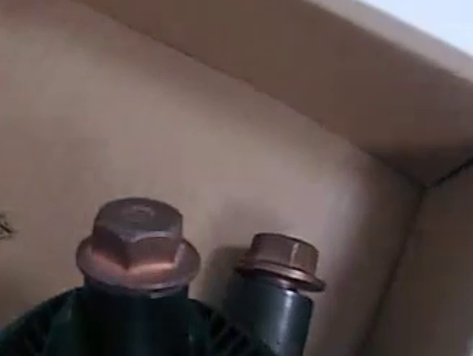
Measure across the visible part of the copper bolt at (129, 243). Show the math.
True size ≈ 2.0 cm
Edges: (91, 232), (198, 263)
Size in the image = √((198 - 91)² + (263 - 232)²) = 111 px
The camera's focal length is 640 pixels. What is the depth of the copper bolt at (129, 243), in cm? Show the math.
Depth = focal length × true size / size in the image = 640 × 2.0 / 111 = 11.5 cm
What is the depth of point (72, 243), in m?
0.15
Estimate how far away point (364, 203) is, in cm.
16.0
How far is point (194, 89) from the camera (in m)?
0.16
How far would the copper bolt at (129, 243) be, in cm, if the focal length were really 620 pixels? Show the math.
Depth = focal length × true size / size in the image = 620 × 2.0 / 111 = 11.2 cm
